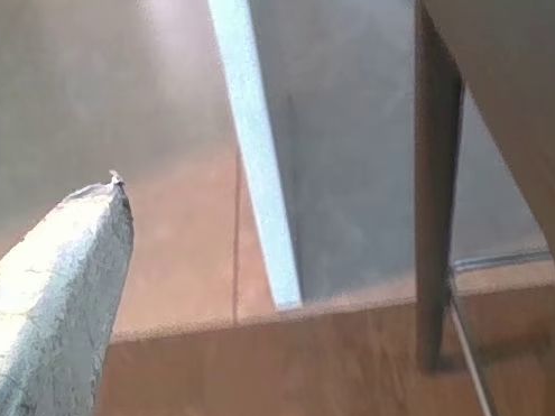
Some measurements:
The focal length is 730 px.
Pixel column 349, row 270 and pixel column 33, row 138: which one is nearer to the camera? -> pixel column 349, row 270
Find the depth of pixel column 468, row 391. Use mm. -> 920 millimeters
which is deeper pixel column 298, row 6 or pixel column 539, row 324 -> pixel column 298, row 6
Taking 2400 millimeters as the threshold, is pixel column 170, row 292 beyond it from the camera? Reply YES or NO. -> NO
